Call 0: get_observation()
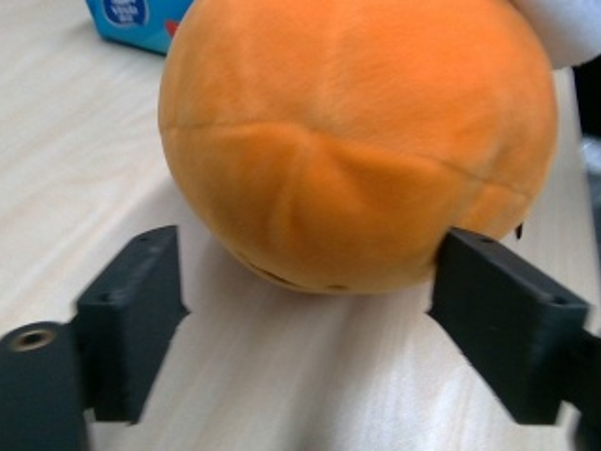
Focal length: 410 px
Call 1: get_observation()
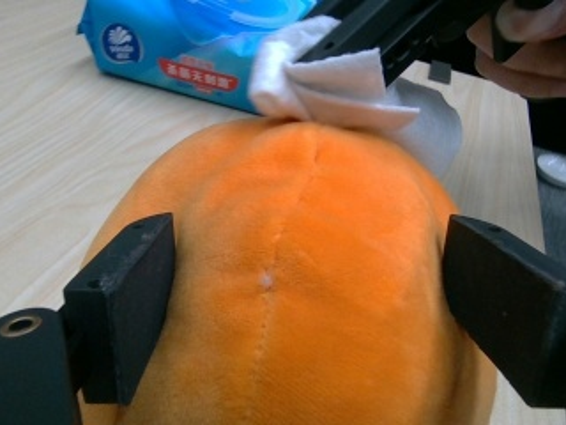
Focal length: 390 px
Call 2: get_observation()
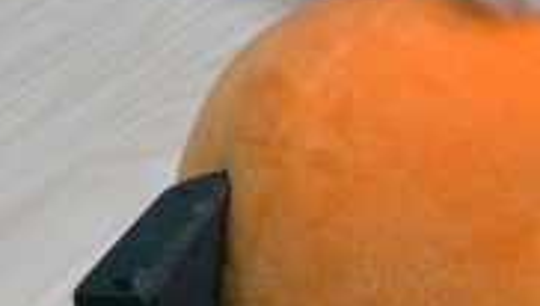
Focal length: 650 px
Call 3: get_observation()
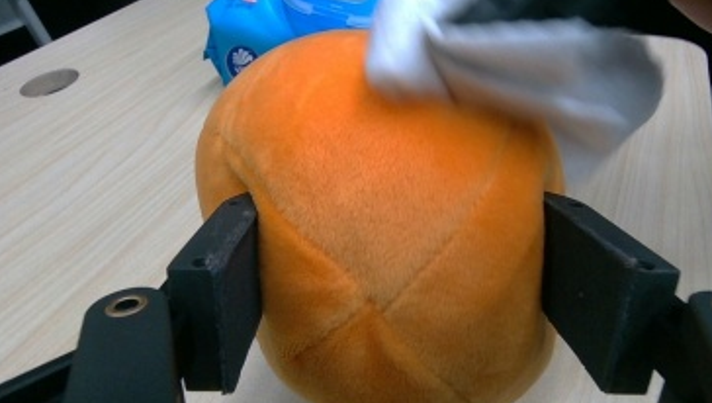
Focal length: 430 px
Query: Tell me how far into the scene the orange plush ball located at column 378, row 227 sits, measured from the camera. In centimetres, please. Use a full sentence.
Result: Seen from the camera, the orange plush ball located at column 378, row 227 lies at a depth of 7.7 centimeters.
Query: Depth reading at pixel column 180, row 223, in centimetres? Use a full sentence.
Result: The estimated depth of pixel column 180, row 223 from the camera is 24.9 centimeters.
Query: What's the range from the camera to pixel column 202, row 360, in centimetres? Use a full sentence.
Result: From the lens, pixel column 202, row 360 is about 7.0 centimeters away.
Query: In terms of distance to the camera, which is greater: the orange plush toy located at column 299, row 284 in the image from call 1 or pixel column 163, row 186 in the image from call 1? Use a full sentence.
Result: Between the orange plush toy located at column 299, row 284 in the image from call 1 and pixel column 163, row 186 in the image from call 1, the object deeper in the scene is pixel column 163, row 186 in the image from call 1.
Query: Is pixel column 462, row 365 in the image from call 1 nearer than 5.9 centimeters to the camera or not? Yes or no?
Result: No
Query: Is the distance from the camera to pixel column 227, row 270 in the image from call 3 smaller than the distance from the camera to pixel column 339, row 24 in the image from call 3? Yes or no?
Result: Yes
